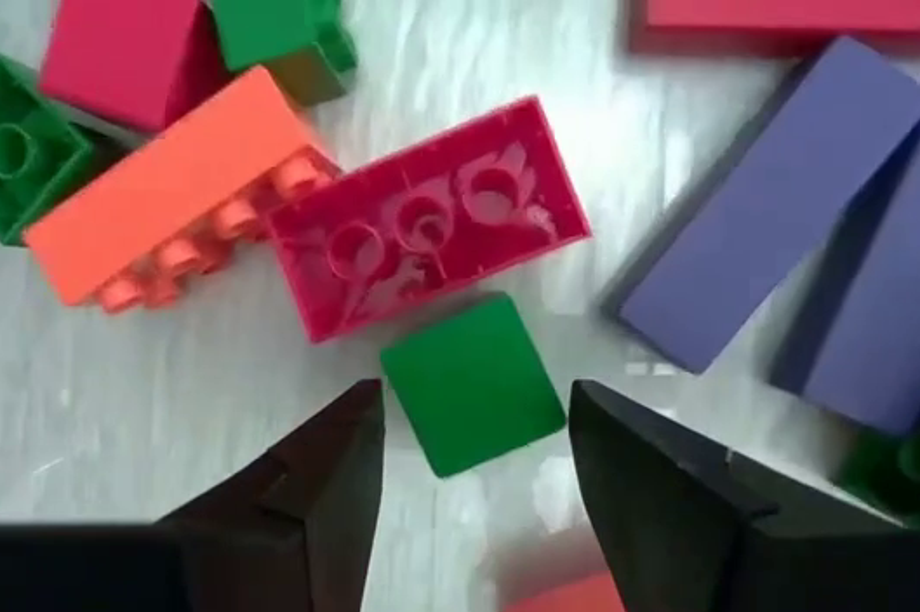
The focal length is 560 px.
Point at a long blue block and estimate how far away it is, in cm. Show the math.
Location: (854, 106)
Edge pixels: (658, 348), (889, 63)
Size in pixels = sqrt((889 - 658)^2 + (348 - 63)^2) = 367 px
Actual size ≈ 7.7 cm
Depth = focal length * actual size / size in pixels = 560 * 7.7 / 367 = 11.7 cm
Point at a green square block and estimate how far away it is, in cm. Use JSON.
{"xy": [7, 153], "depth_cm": 13.4}
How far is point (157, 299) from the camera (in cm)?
14.0
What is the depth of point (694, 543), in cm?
6.6
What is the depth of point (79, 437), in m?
0.157
